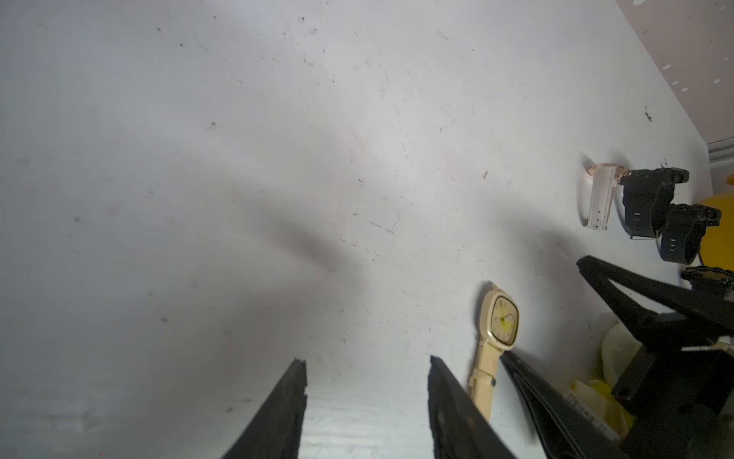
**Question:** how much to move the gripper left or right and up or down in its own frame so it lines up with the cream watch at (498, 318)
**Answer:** The gripper should go 9.0 cm to the right and 4.4 cm down.

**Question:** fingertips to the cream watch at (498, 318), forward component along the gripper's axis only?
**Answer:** 6.7 cm more.

